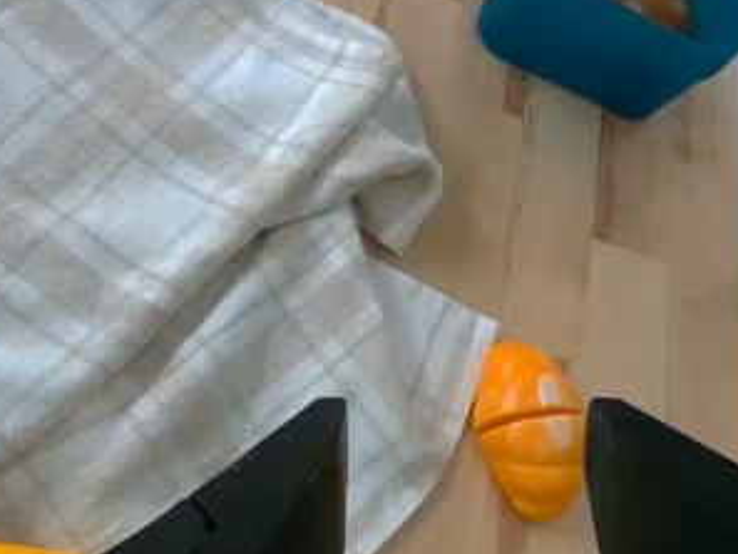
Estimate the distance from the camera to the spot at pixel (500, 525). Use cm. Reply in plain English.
Approximately 32.0 cm.
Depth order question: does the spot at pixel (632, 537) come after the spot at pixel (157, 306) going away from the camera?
No.
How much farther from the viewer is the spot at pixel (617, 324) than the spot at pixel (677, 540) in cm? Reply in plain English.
It's 30.3 cm farther away.
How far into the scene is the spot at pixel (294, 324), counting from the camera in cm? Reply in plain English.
32.1 cm from the camera.
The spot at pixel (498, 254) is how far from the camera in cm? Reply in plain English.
The camera is 37.7 cm from the spot at pixel (498, 254).
